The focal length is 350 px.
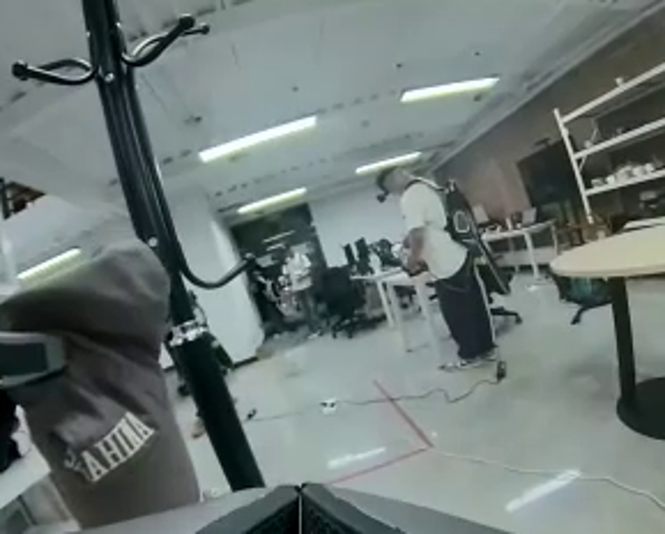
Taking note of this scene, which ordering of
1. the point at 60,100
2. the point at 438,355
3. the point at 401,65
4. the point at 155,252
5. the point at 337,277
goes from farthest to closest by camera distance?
the point at 337,277
the point at 401,65
the point at 438,355
the point at 60,100
the point at 155,252

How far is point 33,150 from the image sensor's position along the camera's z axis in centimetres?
231.1

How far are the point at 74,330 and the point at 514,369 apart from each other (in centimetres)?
243.9

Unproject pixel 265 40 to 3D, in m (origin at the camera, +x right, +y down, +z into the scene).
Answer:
(-0.477, -1.755, 2.453)

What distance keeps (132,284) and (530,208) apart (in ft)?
16.567

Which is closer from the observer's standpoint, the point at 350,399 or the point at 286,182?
the point at 350,399

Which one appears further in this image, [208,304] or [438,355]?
[208,304]

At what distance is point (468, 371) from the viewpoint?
2.304 metres

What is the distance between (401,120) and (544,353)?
3524mm

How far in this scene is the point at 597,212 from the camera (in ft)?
11.330

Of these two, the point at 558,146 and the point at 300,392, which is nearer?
the point at 300,392

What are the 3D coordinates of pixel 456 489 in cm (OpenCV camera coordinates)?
(51.6, 86.9, 118.5)

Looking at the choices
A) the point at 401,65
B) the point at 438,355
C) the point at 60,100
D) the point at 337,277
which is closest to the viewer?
the point at 60,100

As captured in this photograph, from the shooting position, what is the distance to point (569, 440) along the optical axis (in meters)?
1.224

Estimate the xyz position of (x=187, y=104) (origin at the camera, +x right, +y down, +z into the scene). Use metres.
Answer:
(-1.272, -1.500, 2.893)

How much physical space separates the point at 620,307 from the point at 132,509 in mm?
1756

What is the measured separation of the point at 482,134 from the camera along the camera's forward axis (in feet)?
15.907

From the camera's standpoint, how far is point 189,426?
2.795 metres

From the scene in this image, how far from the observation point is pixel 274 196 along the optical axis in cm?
479.1

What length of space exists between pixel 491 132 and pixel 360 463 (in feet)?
15.591

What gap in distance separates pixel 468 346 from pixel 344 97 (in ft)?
9.641

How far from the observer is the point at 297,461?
1.771 m

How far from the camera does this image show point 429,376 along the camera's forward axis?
8.072 feet
